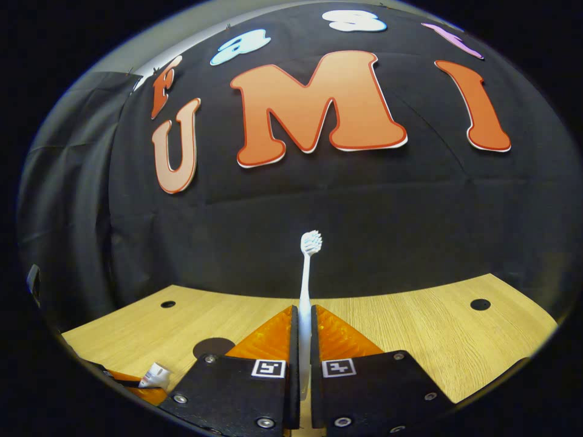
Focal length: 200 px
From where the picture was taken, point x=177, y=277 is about 634 mm away.
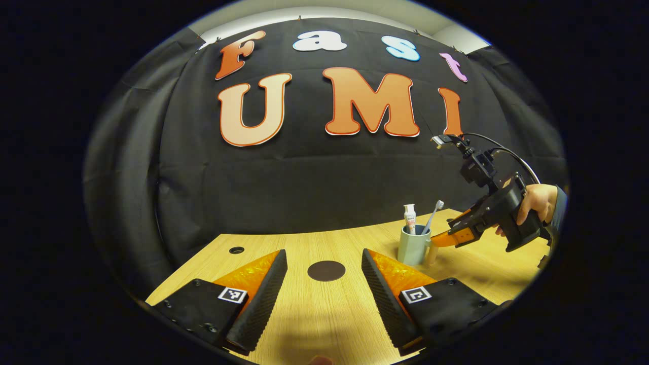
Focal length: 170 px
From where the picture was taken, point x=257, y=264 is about 111 mm away.
